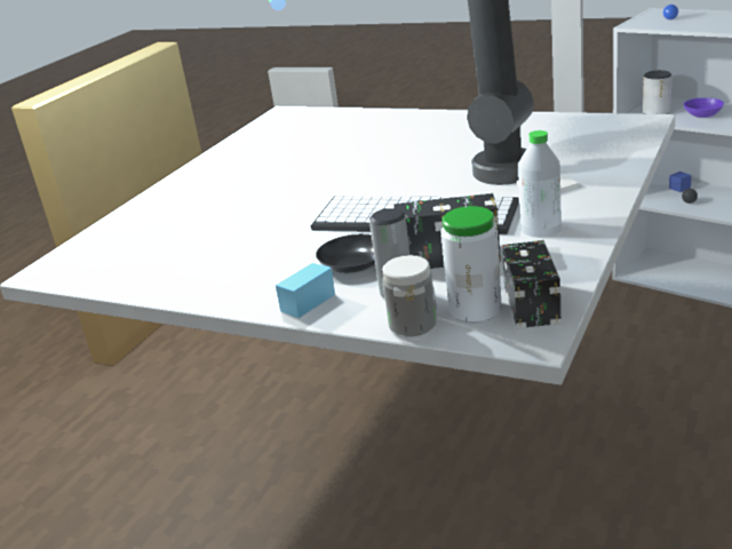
Quick sanity check: the bottle at pixel <540, 188> more than 3ft out from the camera?
Yep.
Quick sanity check: the bowl at pixel <347, 253> more than 10ft out from the camera?
Nope.
Quick sanity check: point <357, 358> more than 19ft out from the camera?
Nope.
